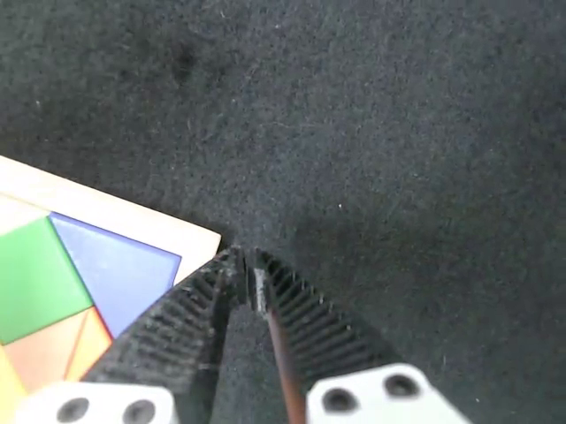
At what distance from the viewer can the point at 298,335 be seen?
0.094m

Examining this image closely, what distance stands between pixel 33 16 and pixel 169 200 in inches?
3.14

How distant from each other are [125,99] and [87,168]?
0.094ft

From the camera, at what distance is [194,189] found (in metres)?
0.148

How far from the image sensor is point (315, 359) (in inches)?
3.43

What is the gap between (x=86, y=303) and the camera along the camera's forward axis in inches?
5.64

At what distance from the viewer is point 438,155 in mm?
148

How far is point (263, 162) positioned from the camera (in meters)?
0.148

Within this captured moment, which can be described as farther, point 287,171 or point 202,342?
point 287,171

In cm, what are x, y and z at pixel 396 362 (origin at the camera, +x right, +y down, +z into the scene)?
(2.5, 3.3, 8.5)

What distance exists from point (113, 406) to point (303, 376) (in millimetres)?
36

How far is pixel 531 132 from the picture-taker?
0.148 meters

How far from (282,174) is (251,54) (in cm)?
4.4

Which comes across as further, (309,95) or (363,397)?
(309,95)

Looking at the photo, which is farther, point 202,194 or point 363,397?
point 202,194

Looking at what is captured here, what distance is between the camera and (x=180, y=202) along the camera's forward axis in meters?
0.149

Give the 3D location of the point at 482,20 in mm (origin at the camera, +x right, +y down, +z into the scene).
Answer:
(72, -66, 143)

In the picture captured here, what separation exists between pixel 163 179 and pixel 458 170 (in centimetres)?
10.9

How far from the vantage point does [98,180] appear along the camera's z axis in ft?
0.485

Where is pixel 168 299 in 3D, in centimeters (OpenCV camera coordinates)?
(-2.8, 2.4, 10.4)
